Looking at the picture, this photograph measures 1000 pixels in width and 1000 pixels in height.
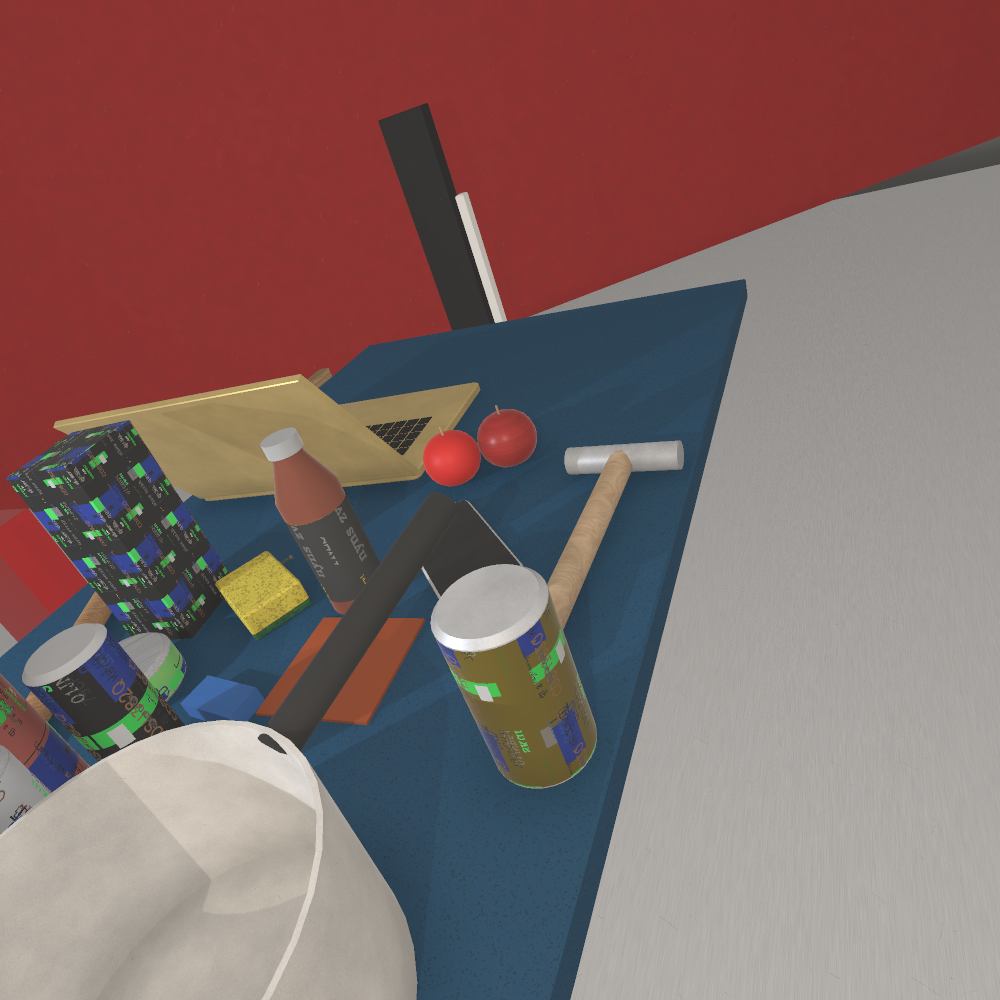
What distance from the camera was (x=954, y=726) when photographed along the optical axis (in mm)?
1262

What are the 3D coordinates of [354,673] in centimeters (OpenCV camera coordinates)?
(-11.3, 13.5, 53.4)

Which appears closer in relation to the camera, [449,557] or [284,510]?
[284,510]

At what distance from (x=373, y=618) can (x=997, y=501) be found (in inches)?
72.67

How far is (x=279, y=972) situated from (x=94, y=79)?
13.003 feet

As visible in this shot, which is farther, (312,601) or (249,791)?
(312,601)

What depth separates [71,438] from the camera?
2.031 ft

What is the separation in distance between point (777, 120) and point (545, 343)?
12.284ft

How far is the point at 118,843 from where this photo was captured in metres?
0.378

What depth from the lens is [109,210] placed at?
3.363 meters

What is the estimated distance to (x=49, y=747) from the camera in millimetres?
443

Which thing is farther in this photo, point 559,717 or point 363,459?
point 363,459

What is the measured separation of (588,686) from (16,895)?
329 millimetres

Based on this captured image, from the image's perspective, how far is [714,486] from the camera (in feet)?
6.901

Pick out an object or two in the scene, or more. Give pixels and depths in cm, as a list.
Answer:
- block (222, 700): 53.5 cm

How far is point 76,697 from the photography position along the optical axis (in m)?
0.424

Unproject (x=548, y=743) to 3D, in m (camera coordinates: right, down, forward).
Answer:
(0.027, 0.134, 0.380)

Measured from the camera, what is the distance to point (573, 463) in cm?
67.0
